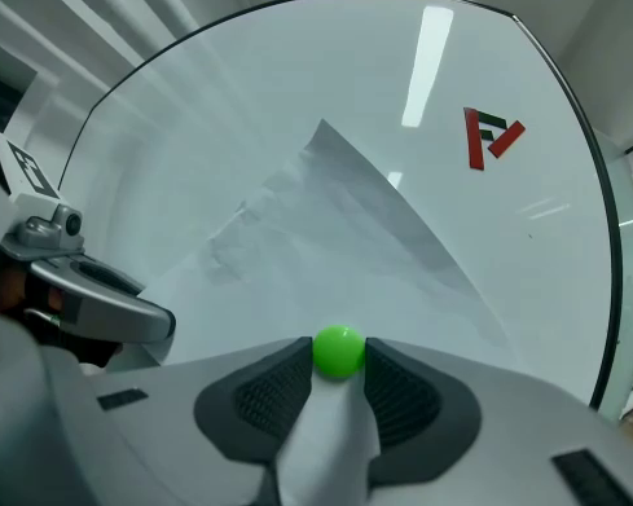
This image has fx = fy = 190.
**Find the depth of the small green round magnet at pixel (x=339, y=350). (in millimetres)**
112 mm

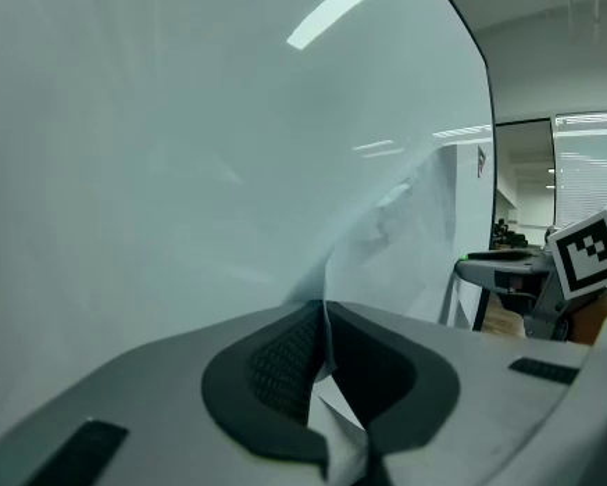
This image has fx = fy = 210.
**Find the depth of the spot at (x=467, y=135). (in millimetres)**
222 mm

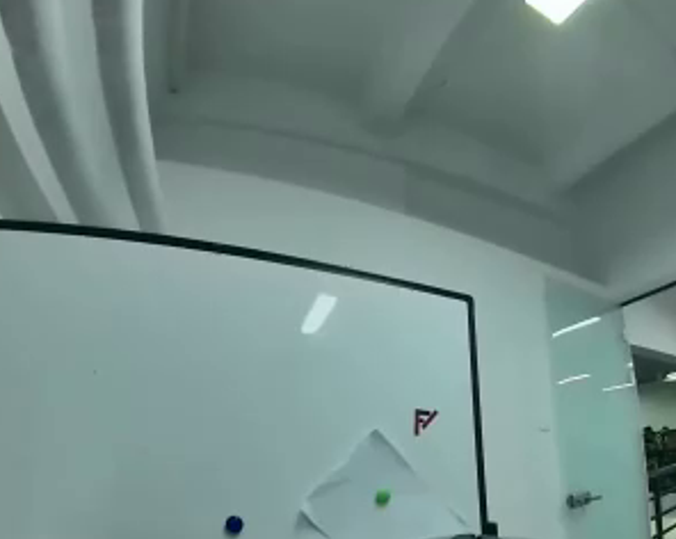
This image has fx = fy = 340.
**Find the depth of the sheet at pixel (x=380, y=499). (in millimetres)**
582 mm

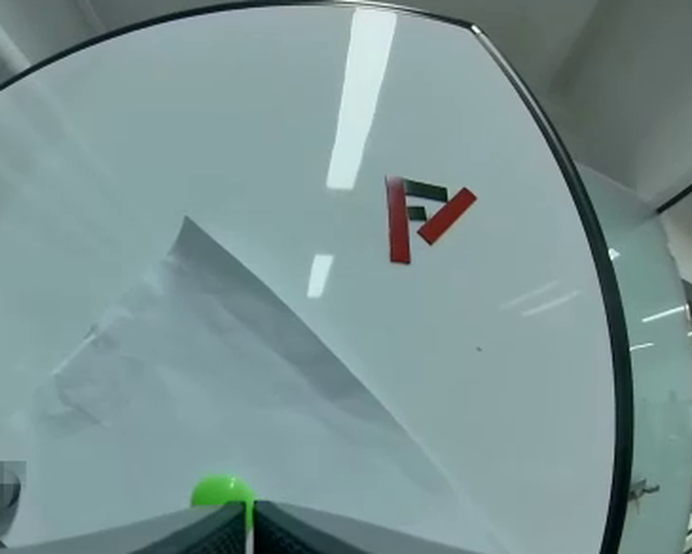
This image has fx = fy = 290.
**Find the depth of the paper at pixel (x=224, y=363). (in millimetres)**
118 mm

